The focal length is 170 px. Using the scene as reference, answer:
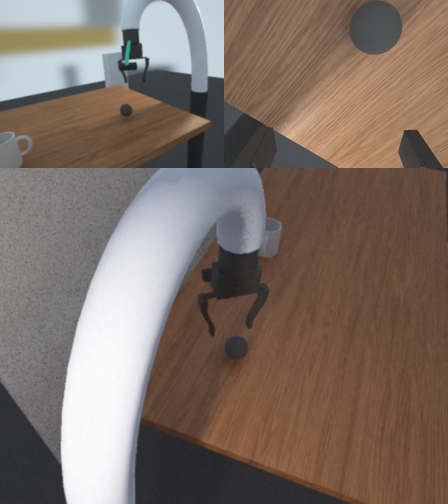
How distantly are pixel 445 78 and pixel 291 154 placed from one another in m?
1.70

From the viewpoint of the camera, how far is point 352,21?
0.17m

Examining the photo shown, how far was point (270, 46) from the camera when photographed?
0.746 ft

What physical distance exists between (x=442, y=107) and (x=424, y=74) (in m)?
0.07

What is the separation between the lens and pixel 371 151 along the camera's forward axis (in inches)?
12.53

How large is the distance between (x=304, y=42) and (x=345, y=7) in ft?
0.23

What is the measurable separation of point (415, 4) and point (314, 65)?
0.486 ft

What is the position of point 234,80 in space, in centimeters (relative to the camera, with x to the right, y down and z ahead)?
(-15.2, -0.5, 25.5)

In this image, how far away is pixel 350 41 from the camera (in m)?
0.22

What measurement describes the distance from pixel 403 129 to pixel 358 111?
0.09m

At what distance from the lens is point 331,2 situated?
7.81 inches

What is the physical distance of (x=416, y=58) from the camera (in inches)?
8.96

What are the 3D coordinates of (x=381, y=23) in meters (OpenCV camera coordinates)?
(0.043, -0.056, 0.156)

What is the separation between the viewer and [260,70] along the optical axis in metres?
0.24

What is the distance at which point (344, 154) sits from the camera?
325mm

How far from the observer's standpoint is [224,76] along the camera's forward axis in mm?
252

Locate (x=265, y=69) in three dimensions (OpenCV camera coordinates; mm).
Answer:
(-102, -22, 244)

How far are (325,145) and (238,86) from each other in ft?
0.58
